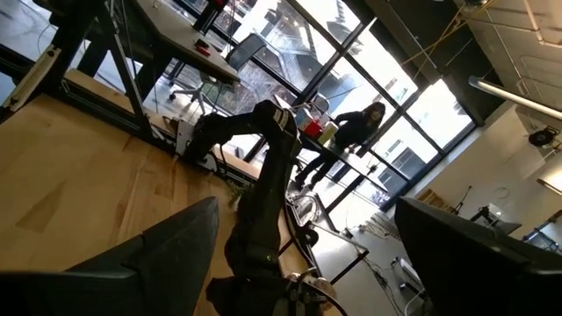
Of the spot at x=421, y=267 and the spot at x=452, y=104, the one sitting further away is the spot at x=452, y=104.
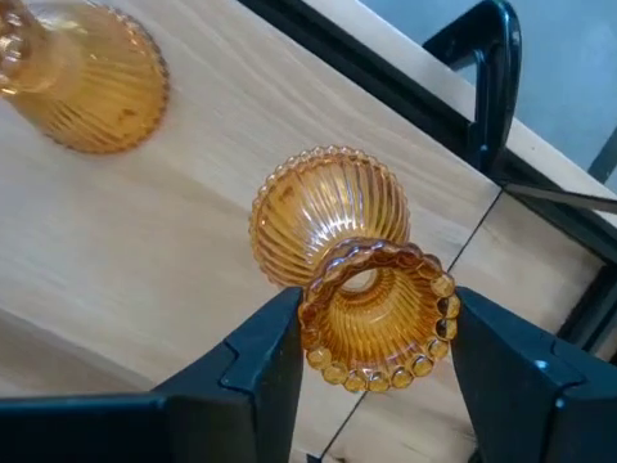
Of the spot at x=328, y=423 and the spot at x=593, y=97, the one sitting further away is the spot at x=593, y=97.
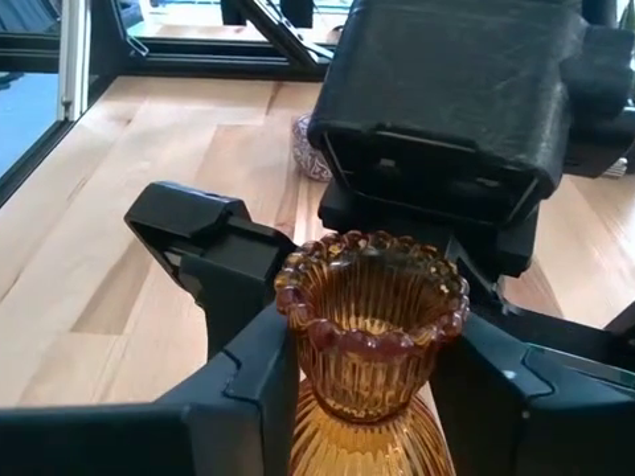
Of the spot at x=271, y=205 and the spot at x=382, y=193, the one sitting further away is the spot at x=271, y=205.
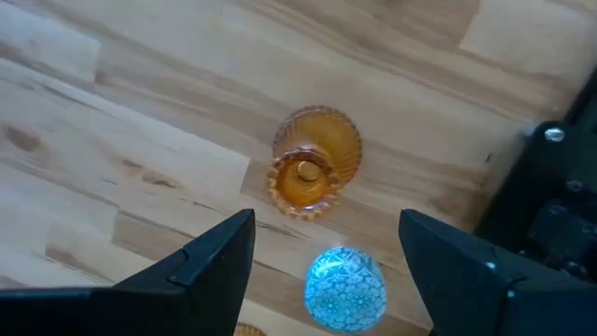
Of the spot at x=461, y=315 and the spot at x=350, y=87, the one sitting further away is the spot at x=350, y=87.
